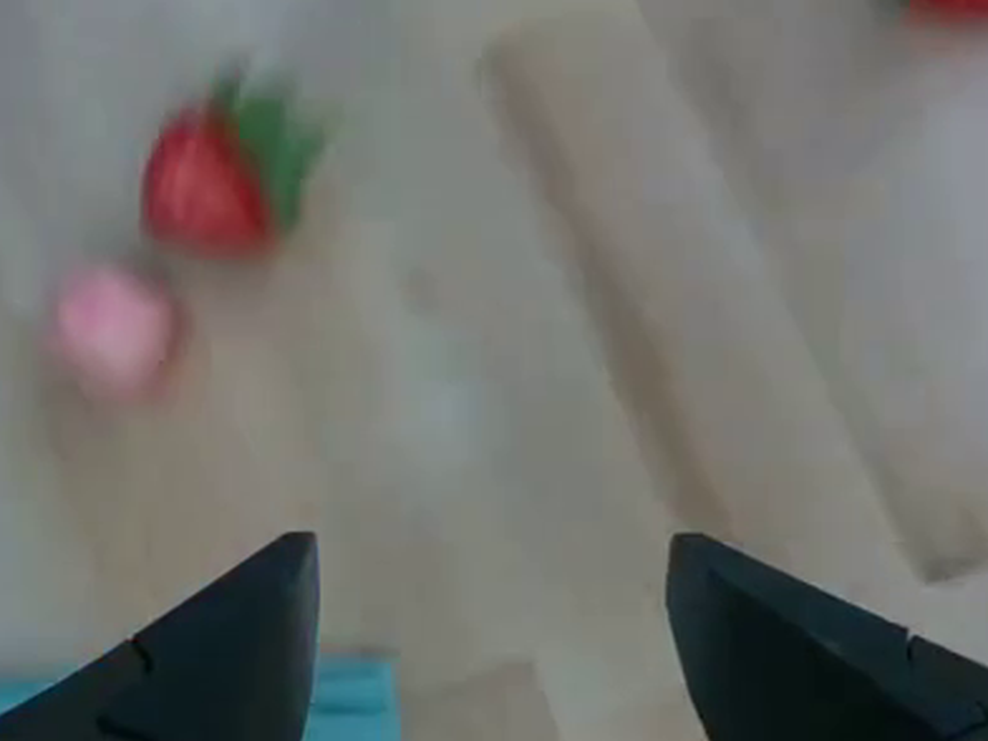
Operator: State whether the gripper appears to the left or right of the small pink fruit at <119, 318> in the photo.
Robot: Right
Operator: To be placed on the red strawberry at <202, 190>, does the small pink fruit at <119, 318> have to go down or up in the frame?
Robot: Up
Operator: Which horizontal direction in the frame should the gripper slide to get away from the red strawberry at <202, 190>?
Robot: Right
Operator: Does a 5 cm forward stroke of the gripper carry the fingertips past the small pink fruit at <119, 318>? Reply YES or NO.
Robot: NO
